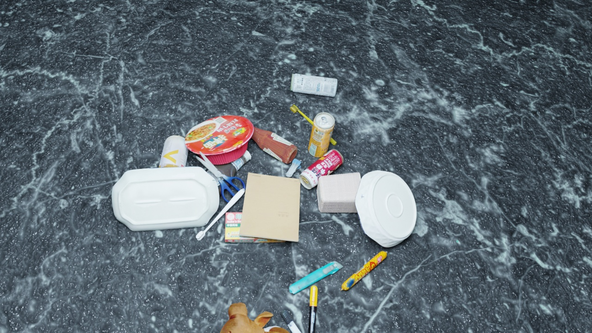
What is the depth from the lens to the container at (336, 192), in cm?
114.7
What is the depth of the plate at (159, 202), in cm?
106.7
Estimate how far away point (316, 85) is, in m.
1.33
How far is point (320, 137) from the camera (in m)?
1.17
